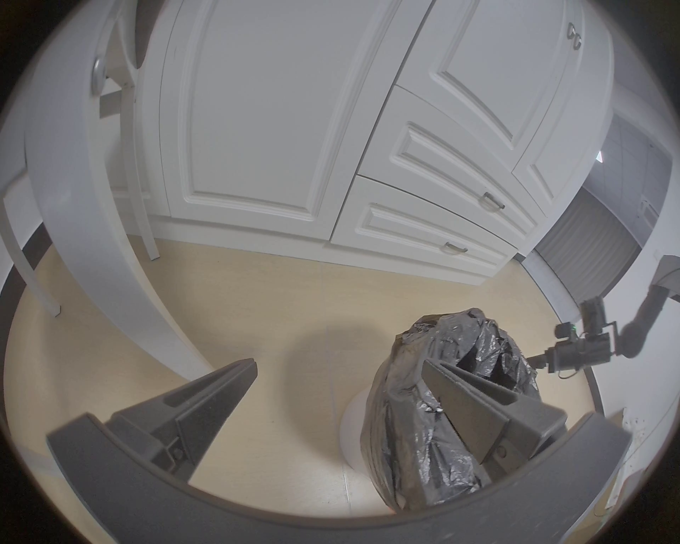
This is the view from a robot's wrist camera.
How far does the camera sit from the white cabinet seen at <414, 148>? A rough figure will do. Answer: 30 cm
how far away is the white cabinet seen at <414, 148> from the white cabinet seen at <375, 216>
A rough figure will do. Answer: 17 cm
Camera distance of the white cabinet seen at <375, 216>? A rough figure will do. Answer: 42 cm
